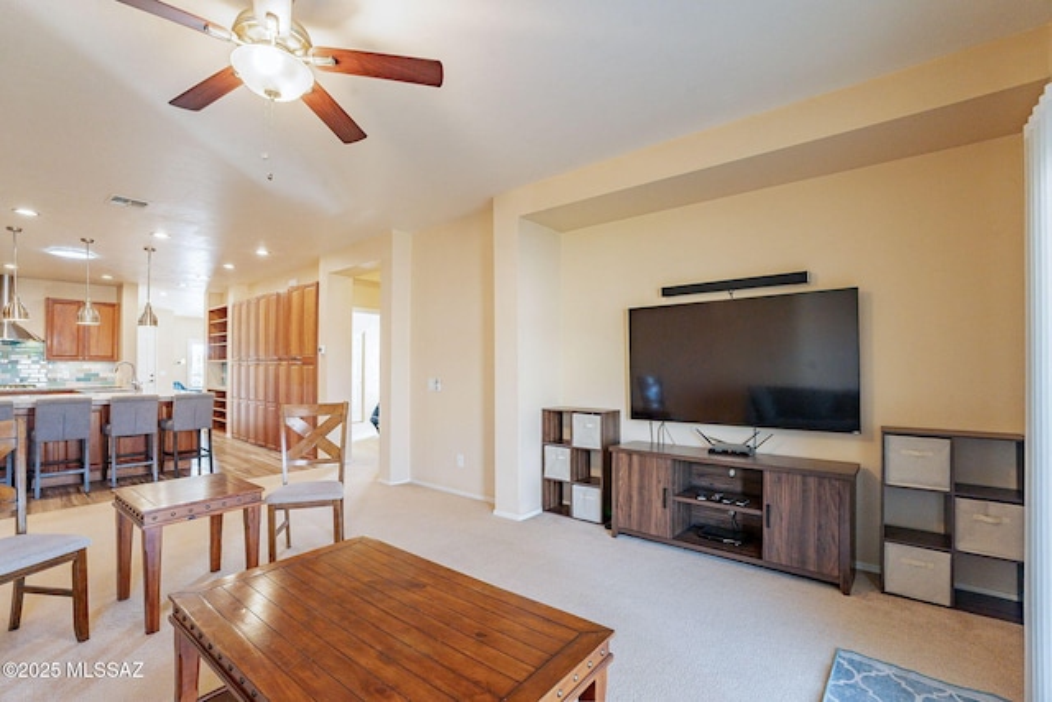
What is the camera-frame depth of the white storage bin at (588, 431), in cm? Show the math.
Edge pixels: (586, 413), (587, 448)
Real size parallel to the image plane ≈ 28.8 cm
Apparent size = √((587 - 586)² + (448 - 413)²) = 35 px
Focal length ≈ 480 px
Depth = focal length × real size / apparent size = 480 × 28.8 / 35 = 395.0 cm
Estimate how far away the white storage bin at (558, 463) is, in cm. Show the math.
Edge pixels: (557, 445), (557, 480)
Real size parallel to the image plane ≈ 29.7 cm
Apparent size = 480 - 445 = 35 px
Depth = focal length × real size / apparent size = 480 × 29.7 / 35 = 407.3 cm
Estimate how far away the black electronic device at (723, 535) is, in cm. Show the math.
Edge pixels: (698, 531), (744, 539)
Real size parallel to the image plane ≈ 32.3 cm
Apparent size = √((744 - 698)² + (539 - 531)²) = 47 px
Depth = focal length × real size / apparent size = 480 × 32.3 / 47 = 329.9 cm
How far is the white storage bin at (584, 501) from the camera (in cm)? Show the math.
Edge pixels: (587, 484), (587, 521)
Real size parallel to the image plane ≈ 30.2 cm
Apparent size = 521 - 484 = 37 px
Depth = focal length × real size / apparent size = 480 × 30.2 / 37 = 391.8 cm
